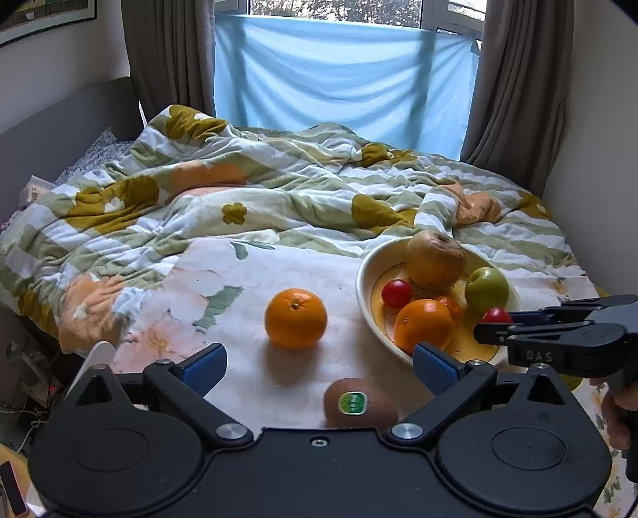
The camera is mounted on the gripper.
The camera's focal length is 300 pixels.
> What distance separates the point at x=246, y=50 from the camera?
around 44.8 inches
> What distance separates the point at x=317, y=314 from the camera?
around 10.3 inches
> How far is it from the point at x=263, y=205 over to the point at x=121, y=299?
around 16.3 inches
> How far does the loose orange at x=296, y=317 lie from the point of view of this shot?
around 10.0 inches
> Estimate the real-world distance between the point at x=135, y=306 and the loose orange at x=296, y=317.
around 17.7 inches
